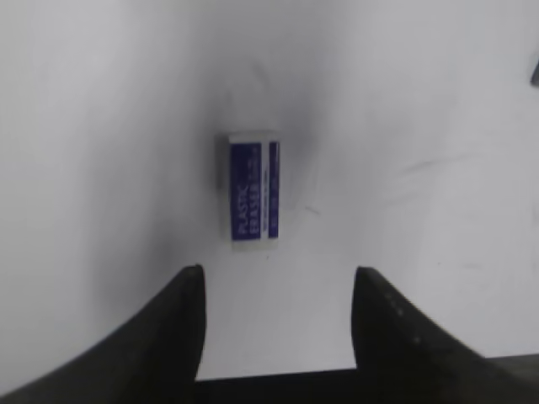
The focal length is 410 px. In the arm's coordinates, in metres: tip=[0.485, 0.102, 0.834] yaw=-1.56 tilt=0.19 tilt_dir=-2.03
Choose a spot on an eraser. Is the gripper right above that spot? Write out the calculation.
Eraser: at (251, 188)
Going straight down, the gripper lands at: (254, 210)
Gap right in the image ≈ -0.002 m
Gap up in the image ≈ 0.010 m
Image right, in the arm's axes = (cos(yaw), sin(yaw)) = (cos(-1.56), sin(-1.56)) = (0.011, -1.000)
Image up, in the arm's axes = (-sin(yaw), cos(yaw)) = (1.000, 0.011)
Move = gap right × image right + gap up × image up = -0.002 × (0.011, -1.000) + 0.010 × (1.000, 0.011) = (0.010, 0.002) m
Target = tip + move = (0.485, 0.102) + (0.010, 0.002) = (0.495, 0.104) m
Distance to move = √(0.010² + 0.002²) = 0.010 m
Lined up (within 0.02 m)? 0.010 < 0.02, so yes
